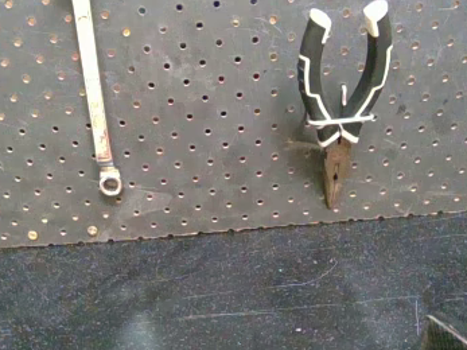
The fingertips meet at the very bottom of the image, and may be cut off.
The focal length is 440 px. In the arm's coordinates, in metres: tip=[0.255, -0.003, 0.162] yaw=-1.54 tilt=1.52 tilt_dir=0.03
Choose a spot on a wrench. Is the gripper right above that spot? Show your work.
Wrench: at (88, 62)
Going straight down, the gripper lands: below the image
Gap right in the image ≈ -0.094 m
Gap up in the image ≈ 0.242 m
Image right, in the arm's axes = (cos(yaw), sin(yaw)) = (cos(-1.54), sin(-1.54)) = (0.031, -1.000)
Image up, in the arm's axes = (-sin(yaw), cos(yaw)) = (1.000, 0.031)
Move = gap right * image right + gap up * image up = -0.094 * (0.031, -1.000) + 0.242 * (1.000, 0.031) = (0.239, 0.102) m
New position = tip + move = (0.255, -0.003) + (0.239, 0.102) = (0.494, 0.099) m
Distance to move = sqrt(0.239^2 + 0.102^2) = 0.260 m
Lined up (within 0.02 m)? 0.260 >= 0.02, so no
